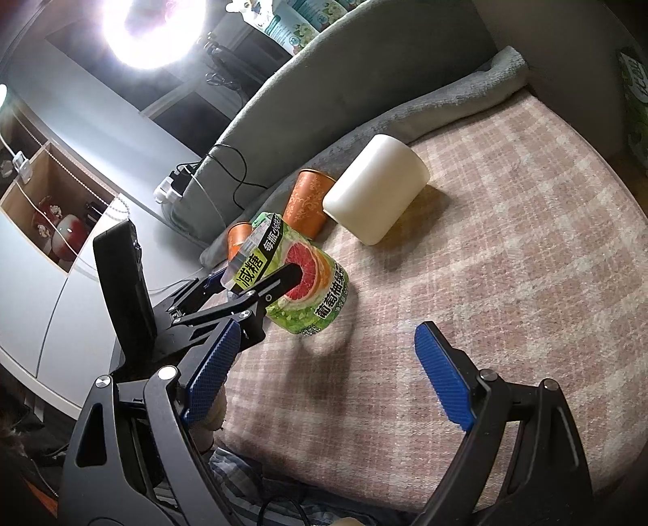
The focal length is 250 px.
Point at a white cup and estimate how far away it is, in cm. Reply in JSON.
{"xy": [372, 194], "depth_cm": 21.4}
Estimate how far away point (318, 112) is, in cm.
34.5
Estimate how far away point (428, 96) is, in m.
0.251
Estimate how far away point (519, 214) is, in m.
0.151
